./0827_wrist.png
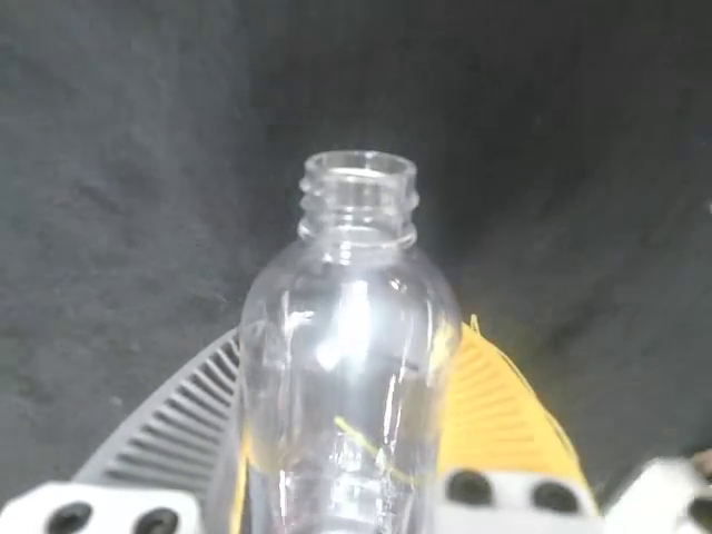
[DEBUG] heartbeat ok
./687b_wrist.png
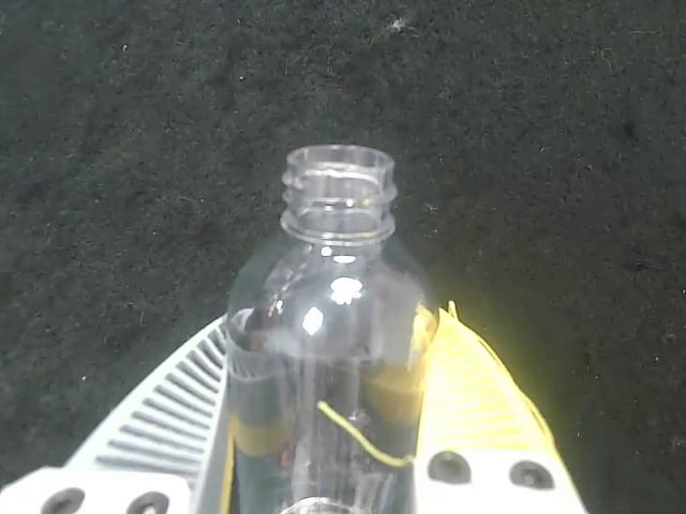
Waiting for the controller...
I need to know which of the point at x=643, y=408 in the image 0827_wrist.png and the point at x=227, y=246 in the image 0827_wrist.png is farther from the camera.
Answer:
The point at x=643, y=408 in the image 0827_wrist.png.
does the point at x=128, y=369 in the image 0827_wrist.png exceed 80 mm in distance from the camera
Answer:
Yes.
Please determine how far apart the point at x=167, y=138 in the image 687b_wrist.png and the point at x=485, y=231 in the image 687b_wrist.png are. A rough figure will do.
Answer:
130 mm.
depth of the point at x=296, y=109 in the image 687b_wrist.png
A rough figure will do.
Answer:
198 mm.
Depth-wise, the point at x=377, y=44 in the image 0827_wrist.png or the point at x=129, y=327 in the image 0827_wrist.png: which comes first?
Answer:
The point at x=377, y=44 in the image 0827_wrist.png.
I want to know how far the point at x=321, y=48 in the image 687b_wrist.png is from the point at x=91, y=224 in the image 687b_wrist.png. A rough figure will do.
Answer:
116 mm.
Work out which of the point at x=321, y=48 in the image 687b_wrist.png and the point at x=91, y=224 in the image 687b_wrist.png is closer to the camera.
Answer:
The point at x=91, y=224 in the image 687b_wrist.png.
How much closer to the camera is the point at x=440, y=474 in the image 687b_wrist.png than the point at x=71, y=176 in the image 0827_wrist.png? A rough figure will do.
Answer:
47 mm.
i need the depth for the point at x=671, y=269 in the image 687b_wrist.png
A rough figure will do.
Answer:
208 mm.
